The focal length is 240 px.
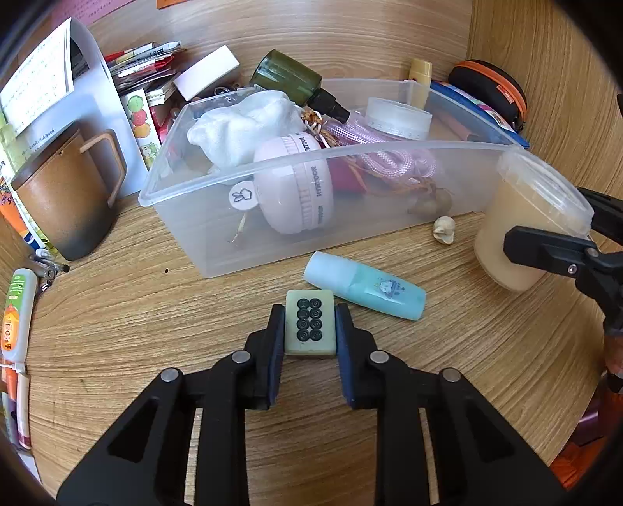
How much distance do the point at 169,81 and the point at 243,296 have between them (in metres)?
0.24

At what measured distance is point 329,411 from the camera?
9.7 centimetres

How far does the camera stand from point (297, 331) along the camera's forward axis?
11.0 cm

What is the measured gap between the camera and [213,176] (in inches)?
3.51

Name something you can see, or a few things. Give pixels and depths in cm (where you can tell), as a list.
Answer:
- clear plastic bin [350,218]
- light blue tube [364,286]: 12.5 cm
- brown mug [62,202]
- mahjong tile [310,322]: 11.3 cm
- wooden tabletop [117,319]: 12.2 cm

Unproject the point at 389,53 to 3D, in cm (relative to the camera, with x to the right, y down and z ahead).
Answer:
(12.7, -32.1, 27.2)

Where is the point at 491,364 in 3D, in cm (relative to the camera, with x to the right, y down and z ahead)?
(10.9, 6.8, 10.2)

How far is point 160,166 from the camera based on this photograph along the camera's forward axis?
0.332ft

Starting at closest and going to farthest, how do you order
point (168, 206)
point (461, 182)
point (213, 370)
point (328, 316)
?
point (213, 370) < point (168, 206) < point (328, 316) < point (461, 182)

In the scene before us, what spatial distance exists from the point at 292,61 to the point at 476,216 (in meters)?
0.21

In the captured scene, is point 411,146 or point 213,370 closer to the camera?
point 213,370

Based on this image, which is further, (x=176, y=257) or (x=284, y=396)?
(x=176, y=257)

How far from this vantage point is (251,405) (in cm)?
6.5

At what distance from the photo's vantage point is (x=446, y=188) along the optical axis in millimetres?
141

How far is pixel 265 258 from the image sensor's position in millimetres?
145

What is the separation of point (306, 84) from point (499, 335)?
23.4 centimetres

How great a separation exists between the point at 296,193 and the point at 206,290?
0.273 ft

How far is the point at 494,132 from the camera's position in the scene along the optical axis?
0.455 feet
